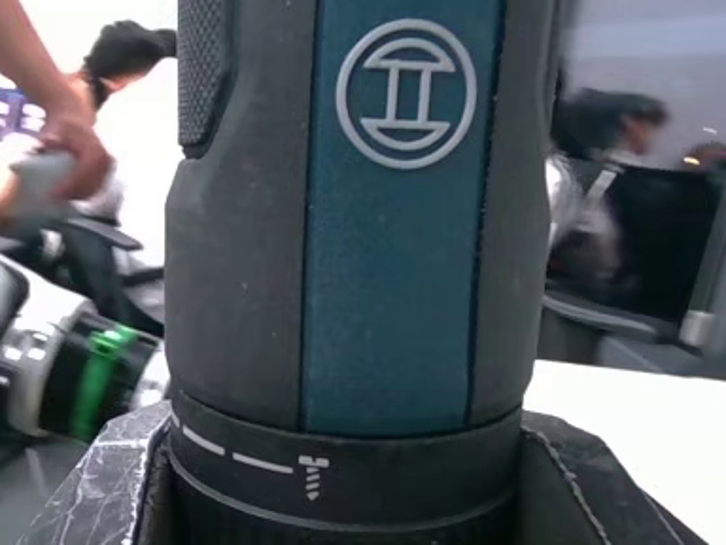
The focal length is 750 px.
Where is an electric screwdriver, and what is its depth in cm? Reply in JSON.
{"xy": [358, 207], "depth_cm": 6.5}
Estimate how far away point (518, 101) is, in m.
0.066
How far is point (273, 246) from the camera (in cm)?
6.7
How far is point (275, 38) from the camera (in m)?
0.063
